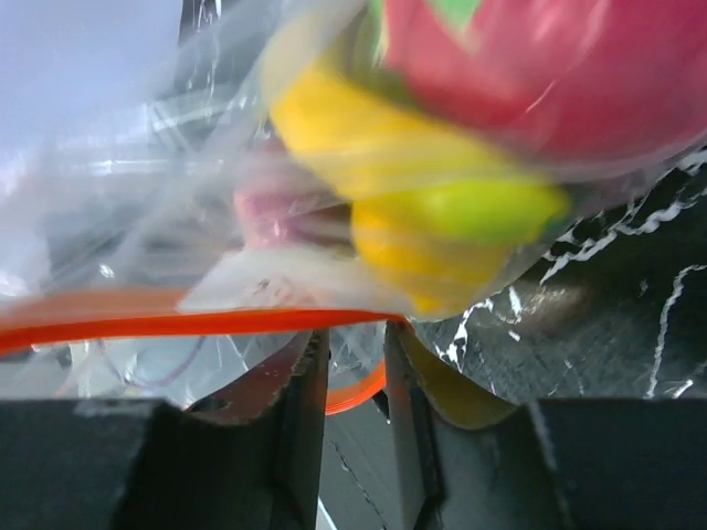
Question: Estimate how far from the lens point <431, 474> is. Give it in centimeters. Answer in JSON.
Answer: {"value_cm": 5.8}

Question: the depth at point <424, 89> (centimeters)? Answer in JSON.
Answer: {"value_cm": 12.3}

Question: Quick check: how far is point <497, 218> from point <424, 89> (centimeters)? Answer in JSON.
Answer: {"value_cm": 4.2}

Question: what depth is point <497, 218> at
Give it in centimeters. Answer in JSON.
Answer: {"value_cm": 12.3}

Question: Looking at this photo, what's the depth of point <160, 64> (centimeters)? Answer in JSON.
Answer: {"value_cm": 55.1}

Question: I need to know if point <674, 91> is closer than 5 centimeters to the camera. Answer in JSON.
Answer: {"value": false}

